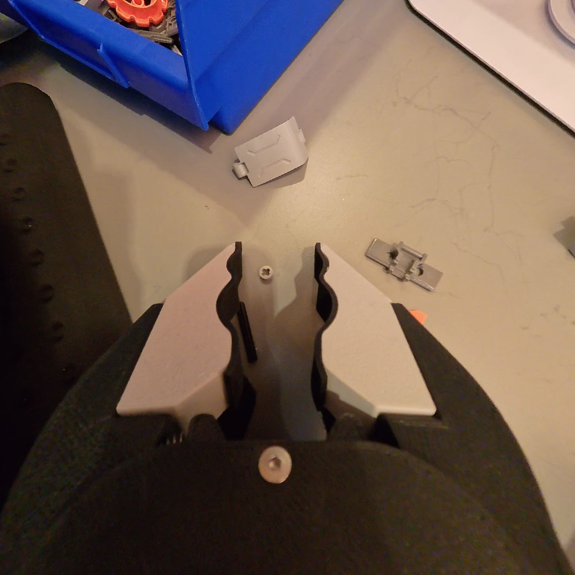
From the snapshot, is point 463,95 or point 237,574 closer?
point 237,574

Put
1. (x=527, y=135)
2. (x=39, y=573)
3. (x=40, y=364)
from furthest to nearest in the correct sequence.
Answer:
(x=527, y=135), (x=40, y=364), (x=39, y=573)

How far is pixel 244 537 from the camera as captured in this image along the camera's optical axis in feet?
0.14

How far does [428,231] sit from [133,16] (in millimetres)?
239

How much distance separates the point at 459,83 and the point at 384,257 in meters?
0.13

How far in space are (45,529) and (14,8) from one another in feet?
0.85

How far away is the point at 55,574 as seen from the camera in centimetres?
3.9

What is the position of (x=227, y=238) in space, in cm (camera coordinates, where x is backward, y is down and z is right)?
(-16.1, -3.0, -3.6)

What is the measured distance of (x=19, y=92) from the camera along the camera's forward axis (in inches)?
6.59

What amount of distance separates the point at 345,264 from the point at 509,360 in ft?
0.32

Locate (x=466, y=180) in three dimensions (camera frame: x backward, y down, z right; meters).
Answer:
(-0.159, -0.062, 0.102)

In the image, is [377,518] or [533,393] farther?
[533,393]

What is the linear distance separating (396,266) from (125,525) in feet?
0.46

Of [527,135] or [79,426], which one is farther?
[527,135]

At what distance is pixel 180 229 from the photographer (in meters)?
0.16

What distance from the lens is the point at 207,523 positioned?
45 millimetres

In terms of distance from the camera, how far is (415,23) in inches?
7.21

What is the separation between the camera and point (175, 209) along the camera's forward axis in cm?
16.7

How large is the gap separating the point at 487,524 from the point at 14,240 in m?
0.21

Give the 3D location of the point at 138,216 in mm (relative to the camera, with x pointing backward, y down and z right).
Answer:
(-167, -45, -92)

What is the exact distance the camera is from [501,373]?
0.454ft

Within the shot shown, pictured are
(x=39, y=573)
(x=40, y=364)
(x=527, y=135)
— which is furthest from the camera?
(x=527, y=135)

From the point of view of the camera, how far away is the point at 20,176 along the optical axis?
15.4 centimetres
